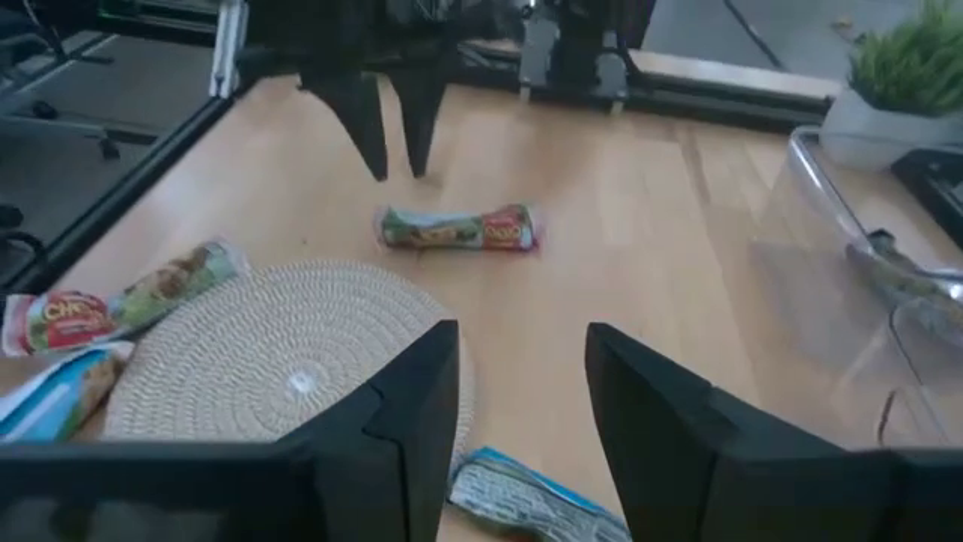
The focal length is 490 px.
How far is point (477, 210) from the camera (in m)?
0.417
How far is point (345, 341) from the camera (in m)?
0.303
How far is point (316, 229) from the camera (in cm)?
38.1
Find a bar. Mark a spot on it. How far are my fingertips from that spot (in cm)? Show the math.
Where the fingertips would meet: at (528, 354), depth ≈ 10.9 cm
Bar: at (456, 228), depth ≈ 36.8 cm
Forward = object depth − fingertip depth = 36.8 − 10.9 = 25.9 cm
Right of the fingertips ≈ -2.9 cm
Down from the fingertips ≈ -5.0 cm
Total distance = √(forward² + right² + down²) = √(25.9² + (-2.9)² + (-5.0)²) = 26.5 cm
